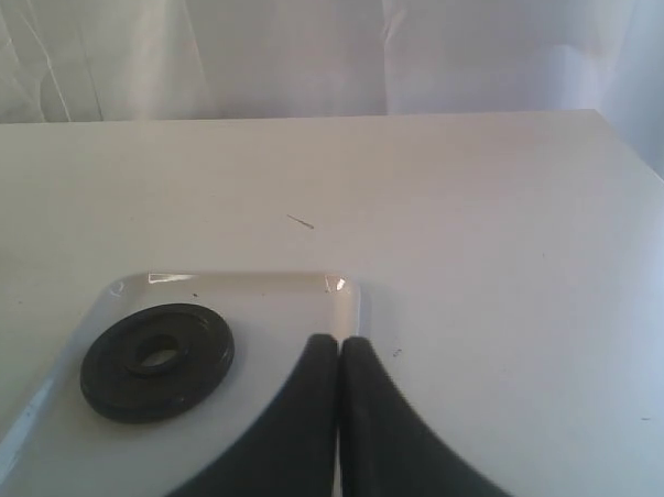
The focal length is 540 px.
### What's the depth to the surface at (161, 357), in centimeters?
37.1 cm

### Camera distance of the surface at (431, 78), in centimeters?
68.4 cm

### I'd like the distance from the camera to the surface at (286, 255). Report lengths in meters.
0.455 m

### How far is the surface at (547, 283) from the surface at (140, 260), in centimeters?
32.9 cm

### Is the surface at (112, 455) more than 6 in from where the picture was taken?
Yep

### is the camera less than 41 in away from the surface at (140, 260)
Yep

